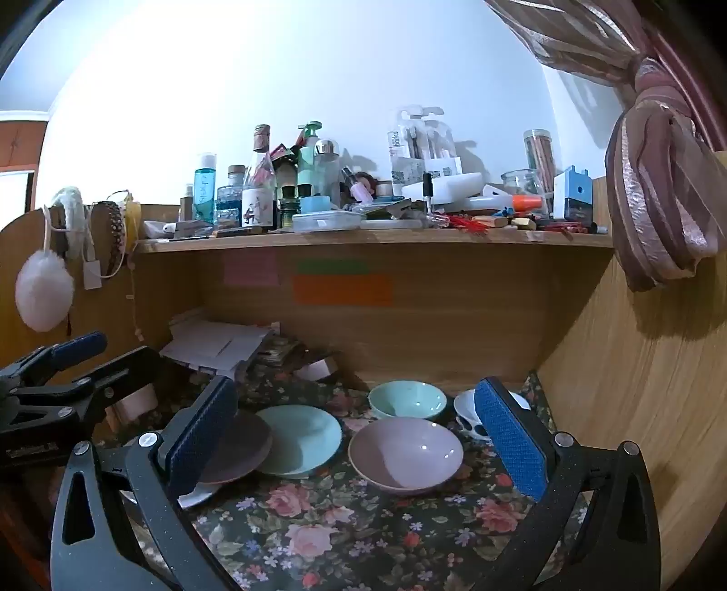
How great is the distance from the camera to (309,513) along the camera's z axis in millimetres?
279

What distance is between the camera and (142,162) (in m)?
0.601

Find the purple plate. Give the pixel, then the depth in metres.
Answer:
(241,446), 0.378 metres

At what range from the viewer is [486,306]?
1.639 ft

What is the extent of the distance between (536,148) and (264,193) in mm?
445

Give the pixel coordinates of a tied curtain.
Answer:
[659, 196]

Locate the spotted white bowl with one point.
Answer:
(466,409)

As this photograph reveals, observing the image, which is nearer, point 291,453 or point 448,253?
point 291,453

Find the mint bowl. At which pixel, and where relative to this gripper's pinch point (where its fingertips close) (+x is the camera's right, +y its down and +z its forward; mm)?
(407,400), offset (103, 167, 414)

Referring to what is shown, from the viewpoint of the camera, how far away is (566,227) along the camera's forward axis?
256 mm

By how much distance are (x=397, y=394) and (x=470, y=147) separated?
0.515 metres

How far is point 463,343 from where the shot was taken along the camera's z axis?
1.729 feet

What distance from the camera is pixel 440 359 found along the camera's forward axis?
1.788ft

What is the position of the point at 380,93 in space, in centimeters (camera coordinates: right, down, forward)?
(4.8, -42.1, 45.3)

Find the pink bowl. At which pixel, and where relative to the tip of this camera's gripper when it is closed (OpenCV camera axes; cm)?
[405,455], offset (7.4, 20.1, 25.4)

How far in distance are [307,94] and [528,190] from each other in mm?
479

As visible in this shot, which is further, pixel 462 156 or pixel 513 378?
pixel 513 378

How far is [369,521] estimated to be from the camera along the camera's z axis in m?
0.266

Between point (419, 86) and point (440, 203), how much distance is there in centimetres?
33.8

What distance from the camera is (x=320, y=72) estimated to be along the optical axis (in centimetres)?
46.1

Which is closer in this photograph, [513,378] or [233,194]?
[233,194]

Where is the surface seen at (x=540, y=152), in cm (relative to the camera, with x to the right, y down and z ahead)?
(31.1, -25.0, 34.8)
